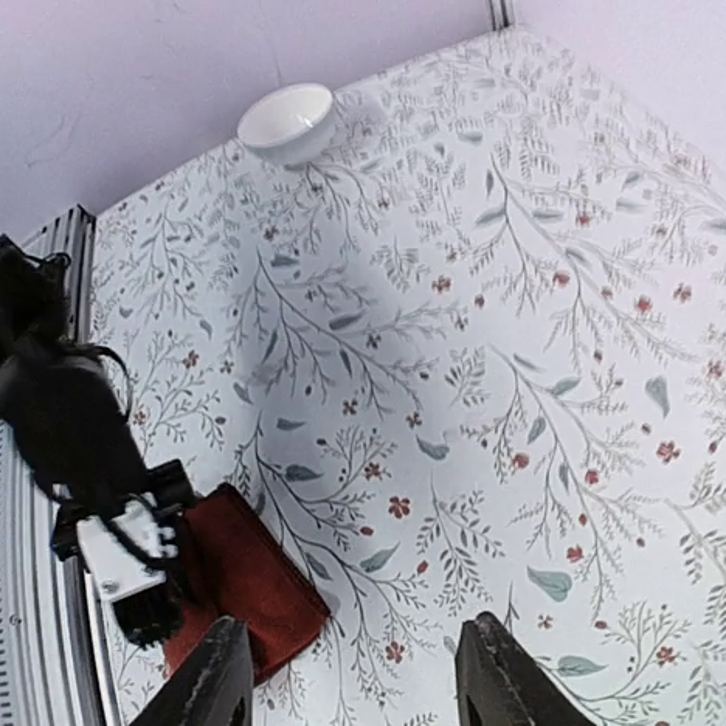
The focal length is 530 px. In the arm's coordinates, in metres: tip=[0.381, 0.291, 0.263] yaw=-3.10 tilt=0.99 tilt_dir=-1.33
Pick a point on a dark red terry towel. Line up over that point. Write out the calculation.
Dark red terry towel: at (242, 577)
Going straight down, the gripper lands at: (473, 637)
Gap right in the picture ≈ -0.165 m
Gap up in the picture ≈ 0.050 m
Picture right, in the arm's axes = (cos(yaw), sin(yaw)) = (cos(-3.10), sin(-3.10)) = (-0.999, -0.042)
Picture up, in the arm's axes = (-sin(yaw), cos(yaw)) = (0.042, -0.999)
Move = gap right × picture right + gap up × picture up = -0.165 × (-0.999, -0.042) + 0.050 × (0.042, -0.999) = (0.167, -0.043) m
Goal = tip + move = (0.381, 0.291) + (0.167, -0.043) = (0.548, 0.248) m
Distance to move = √(0.167² + (-0.043)²) = 0.172 m
Lined up before moving (within 0.02 m)? 0.172 ≥ 0.02, so no
